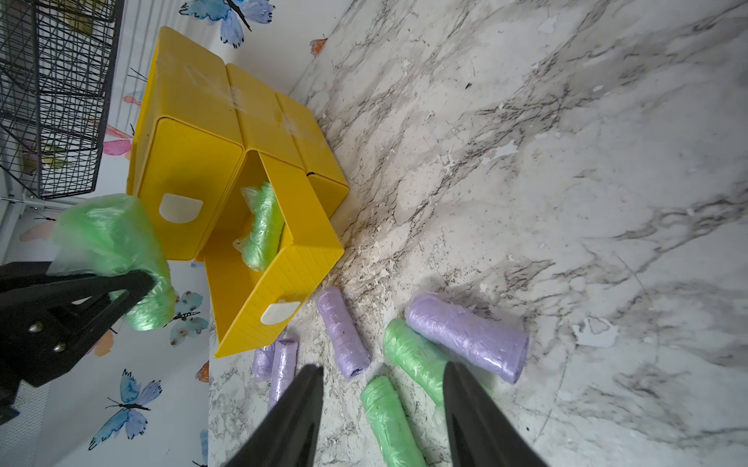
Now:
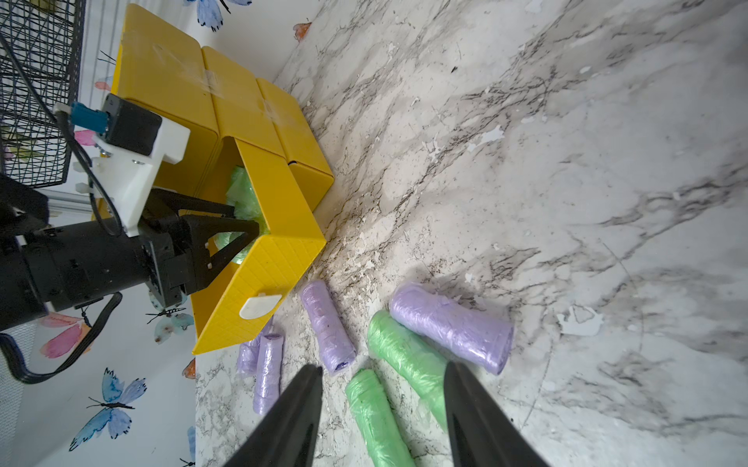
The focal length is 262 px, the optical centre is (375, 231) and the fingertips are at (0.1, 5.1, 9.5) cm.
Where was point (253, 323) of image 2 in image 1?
[272, 329]
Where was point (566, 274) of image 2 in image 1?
[581, 286]
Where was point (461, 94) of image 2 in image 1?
[475, 109]
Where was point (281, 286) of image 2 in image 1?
[300, 293]
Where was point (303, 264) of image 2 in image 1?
[321, 272]
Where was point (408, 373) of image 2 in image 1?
[424, 380]
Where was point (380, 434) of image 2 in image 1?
[396, 441]
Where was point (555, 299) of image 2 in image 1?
[570, 310]
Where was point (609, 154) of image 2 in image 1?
[623, 170]
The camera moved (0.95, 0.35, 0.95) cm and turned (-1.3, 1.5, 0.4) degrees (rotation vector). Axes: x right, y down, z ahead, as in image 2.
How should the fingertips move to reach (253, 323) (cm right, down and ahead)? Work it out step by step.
Same point in image 1: (272, 329)
Lens distortion: small, but non-square pixels can throw off triangulation
Depth ≈ 30.2 cm
Right of the camera ≈ -14.1 cm
Down from the camera ≈ 9.9 cm
Offset = (right, down, depth) − fingertips = (-14.1, 9.9, 30.2) − (0.1, 5.1, 9.5) = (-14.2, 4.8, 20.7) cm
If I closed now, would that point be between the fingertips? no
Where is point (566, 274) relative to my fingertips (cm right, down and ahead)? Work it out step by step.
Same point in image 1: (581, 286)
Lens distortion: small
Corrected for the turn = (581, 286) rotated by (1.3, -1.5, -0.4) degrees = (570, 277)
Shift in x = 570 − 566 = 4 px, too small to triangulate
Depth ≈ 19.0 cm
Right of the camera ≈ 13.8 cm
Down from the camera ≈ 2.9 cm
Offset = (right, down, depth) − fingertips = (13.8, 2.9, 19.0) − (0.1, 5.1, 9.5) = (13.7, -2.2, 9.5) cm
If I closed now, would that point be between the fingertips? no
